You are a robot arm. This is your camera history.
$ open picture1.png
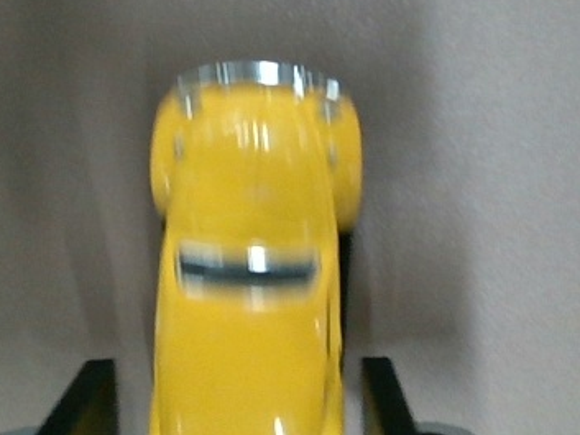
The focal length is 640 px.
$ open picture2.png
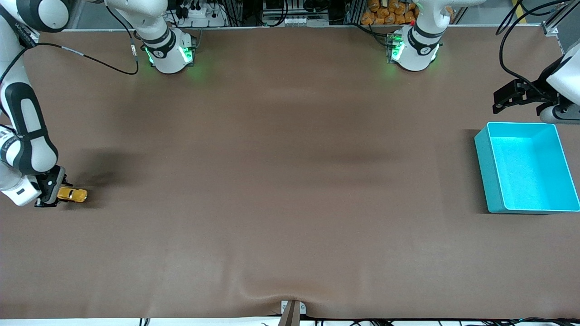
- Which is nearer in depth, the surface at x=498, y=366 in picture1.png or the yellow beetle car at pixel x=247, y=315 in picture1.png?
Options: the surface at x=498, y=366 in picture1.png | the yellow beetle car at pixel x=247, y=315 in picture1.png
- the yellow beetle car at pixel x=247, y=315 in picture1.png
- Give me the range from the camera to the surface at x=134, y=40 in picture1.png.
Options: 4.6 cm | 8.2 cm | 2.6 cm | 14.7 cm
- 14.7 cm
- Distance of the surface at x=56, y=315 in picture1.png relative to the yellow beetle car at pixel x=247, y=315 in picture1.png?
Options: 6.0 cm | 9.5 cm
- 6.0 cm
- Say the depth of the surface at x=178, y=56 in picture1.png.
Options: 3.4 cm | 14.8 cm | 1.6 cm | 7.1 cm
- 14.8 cm
